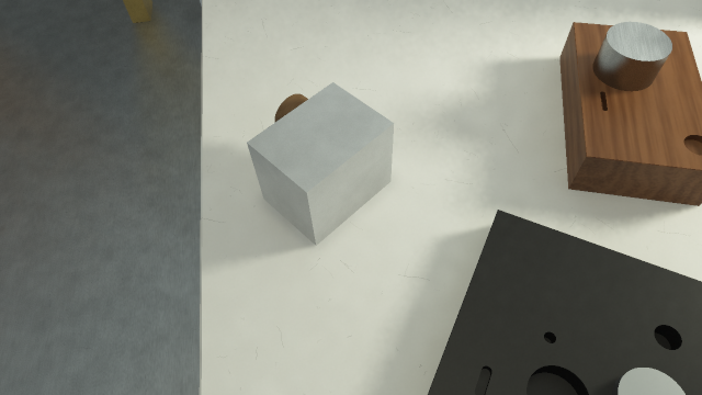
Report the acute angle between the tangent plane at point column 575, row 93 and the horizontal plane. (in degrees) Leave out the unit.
88
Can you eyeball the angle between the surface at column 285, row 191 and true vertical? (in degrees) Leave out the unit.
0
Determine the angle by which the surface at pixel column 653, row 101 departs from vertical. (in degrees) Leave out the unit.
90
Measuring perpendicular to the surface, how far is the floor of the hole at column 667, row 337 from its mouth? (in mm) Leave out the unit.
15
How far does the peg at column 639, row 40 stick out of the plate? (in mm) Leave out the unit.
32
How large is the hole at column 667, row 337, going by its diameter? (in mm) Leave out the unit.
17
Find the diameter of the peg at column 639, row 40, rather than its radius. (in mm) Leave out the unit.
50
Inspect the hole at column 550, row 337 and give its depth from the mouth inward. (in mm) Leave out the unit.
10
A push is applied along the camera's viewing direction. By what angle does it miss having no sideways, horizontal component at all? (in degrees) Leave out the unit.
35
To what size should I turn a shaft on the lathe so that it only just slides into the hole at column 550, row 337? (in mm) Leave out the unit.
8
